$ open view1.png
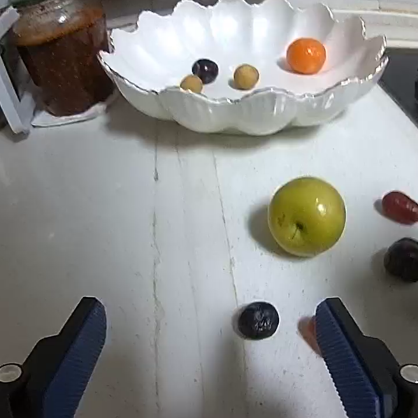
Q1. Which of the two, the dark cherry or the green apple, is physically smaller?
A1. the dark cherry

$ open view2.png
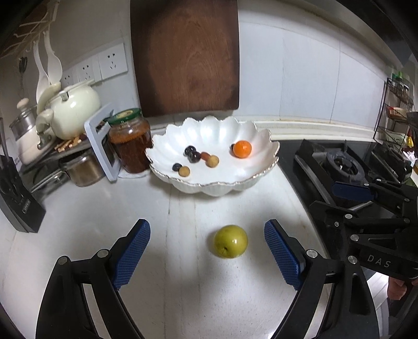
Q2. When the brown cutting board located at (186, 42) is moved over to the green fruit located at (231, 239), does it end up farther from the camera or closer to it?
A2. closer

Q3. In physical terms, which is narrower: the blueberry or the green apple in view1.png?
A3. the blueberry

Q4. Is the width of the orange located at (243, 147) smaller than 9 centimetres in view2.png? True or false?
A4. true

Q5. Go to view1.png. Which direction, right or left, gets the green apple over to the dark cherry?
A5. right

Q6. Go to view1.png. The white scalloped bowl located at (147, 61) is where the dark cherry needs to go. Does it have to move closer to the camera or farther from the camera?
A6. farther

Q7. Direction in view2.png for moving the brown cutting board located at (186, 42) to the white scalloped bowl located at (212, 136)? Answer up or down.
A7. down

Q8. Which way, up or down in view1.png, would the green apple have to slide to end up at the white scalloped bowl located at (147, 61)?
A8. up

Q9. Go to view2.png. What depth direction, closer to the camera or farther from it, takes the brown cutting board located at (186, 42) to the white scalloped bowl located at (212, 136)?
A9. farther

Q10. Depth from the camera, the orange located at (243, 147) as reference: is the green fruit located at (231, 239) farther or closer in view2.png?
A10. closer

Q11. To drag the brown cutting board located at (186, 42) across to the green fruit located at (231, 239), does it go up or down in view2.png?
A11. down

